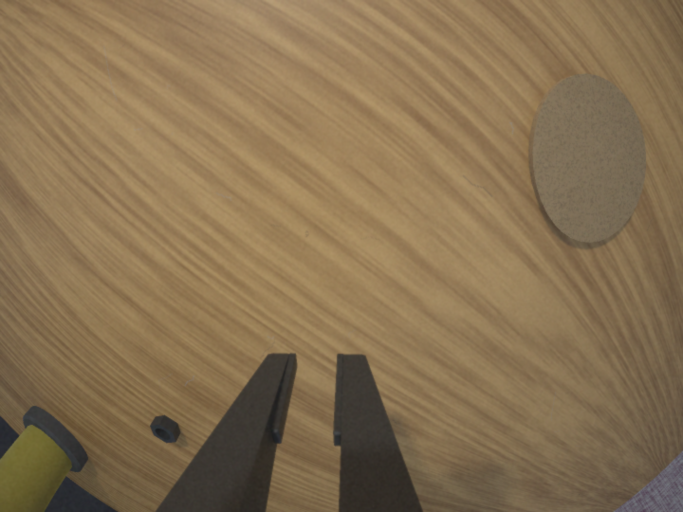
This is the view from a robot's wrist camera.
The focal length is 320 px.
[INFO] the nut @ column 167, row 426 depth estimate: 7.0 inches
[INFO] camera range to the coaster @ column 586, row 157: 4.7 inches
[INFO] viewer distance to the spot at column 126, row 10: 4.0 inches
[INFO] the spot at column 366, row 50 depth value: 4.4 inches
